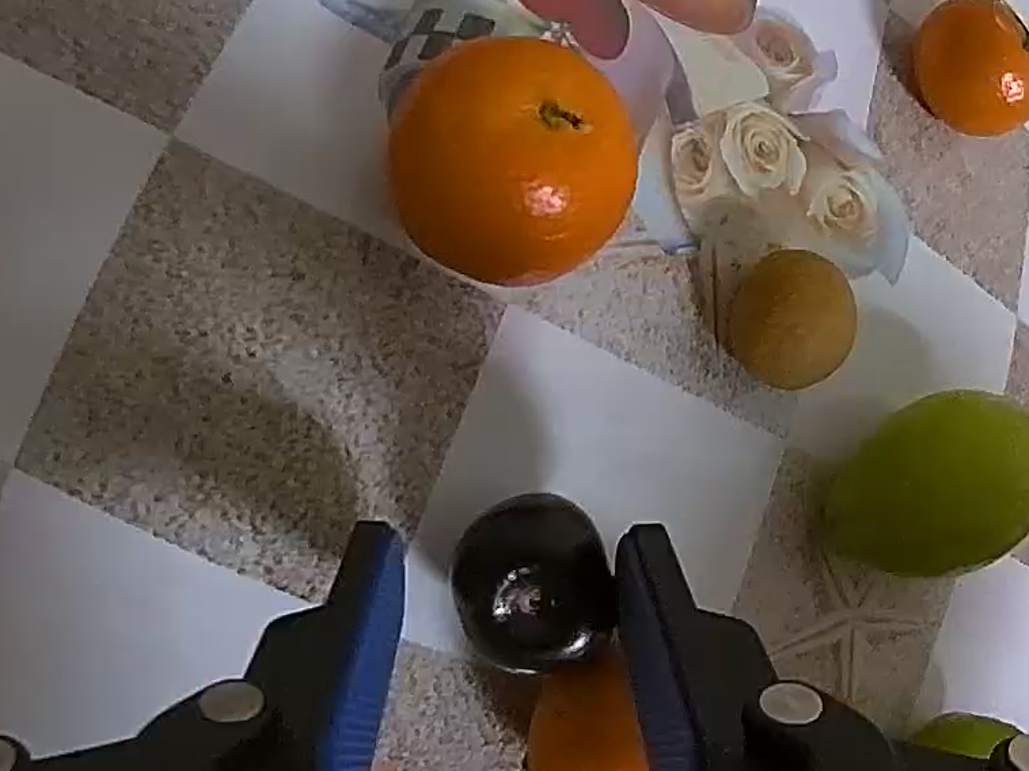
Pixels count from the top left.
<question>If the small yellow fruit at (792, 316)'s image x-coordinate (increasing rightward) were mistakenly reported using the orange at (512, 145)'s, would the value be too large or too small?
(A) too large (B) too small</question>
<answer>B</answer>
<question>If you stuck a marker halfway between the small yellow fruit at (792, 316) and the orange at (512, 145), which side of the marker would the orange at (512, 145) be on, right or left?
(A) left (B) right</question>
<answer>A</answer>
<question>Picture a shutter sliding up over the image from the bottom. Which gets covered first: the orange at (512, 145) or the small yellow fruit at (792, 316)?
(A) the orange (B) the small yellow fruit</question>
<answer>B</answer>
